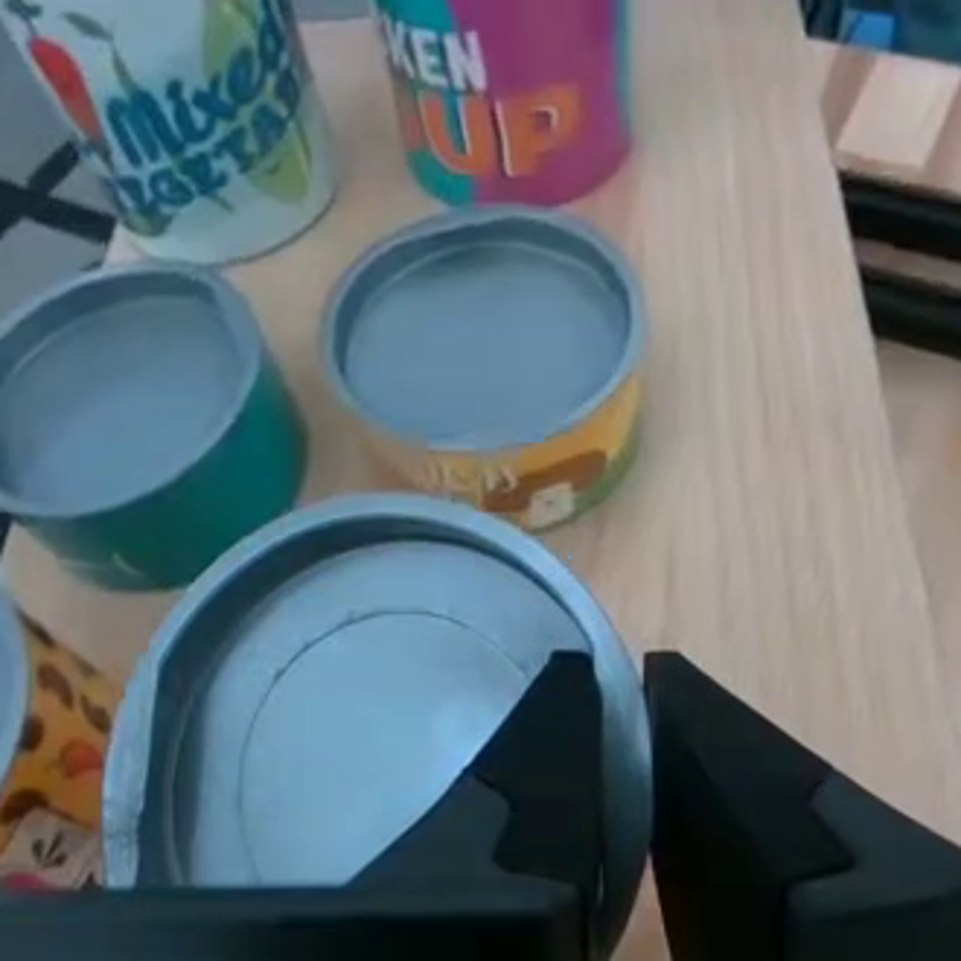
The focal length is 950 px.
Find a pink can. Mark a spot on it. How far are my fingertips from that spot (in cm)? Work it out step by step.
Where the fingertips would meet: at (618, 698), depth ≈ 11.0 cm
Pink can: at (505, 68), depth ≈ 21.1 cm
Ahead = object depth − fingertip depth = 21.1 − 11.0 = 10.1 cm
Right of the fingertips ≈ -1.6 cm
Down from the fingertips ≈ -12.4 cm
Straight-line distance = √(ahead² + right² + down²) = √(10.1² + (-1.6)² + (-12.4)²) = 16.1 cm
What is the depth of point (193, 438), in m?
0.18
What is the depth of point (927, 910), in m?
0.04
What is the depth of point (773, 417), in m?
0.20
